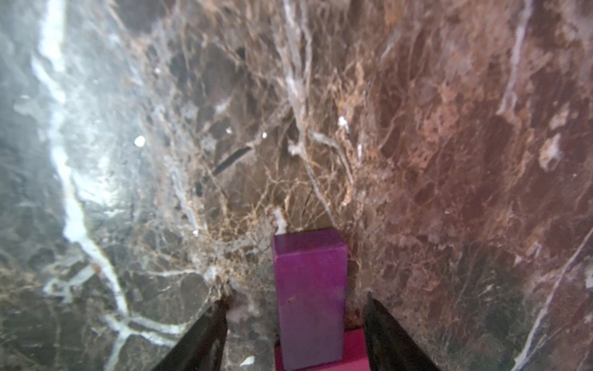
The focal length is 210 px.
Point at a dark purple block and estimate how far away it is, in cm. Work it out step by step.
Position in the image: (309, 298)
Edges: (277, 302), (346, 296)
Span in the image = sqrt((346 - 277)^2 + (302 - 296)^2) = 69 px
True span ≈ 2.9 cm
Depth = focal length * true span / span in the image = 210 * 2.9 / 69 = 8.8 cm
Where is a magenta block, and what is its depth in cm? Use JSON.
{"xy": [352, 346], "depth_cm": 10.5}
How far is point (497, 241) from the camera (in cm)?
11.2
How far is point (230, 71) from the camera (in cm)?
6.8
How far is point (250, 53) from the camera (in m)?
0.068
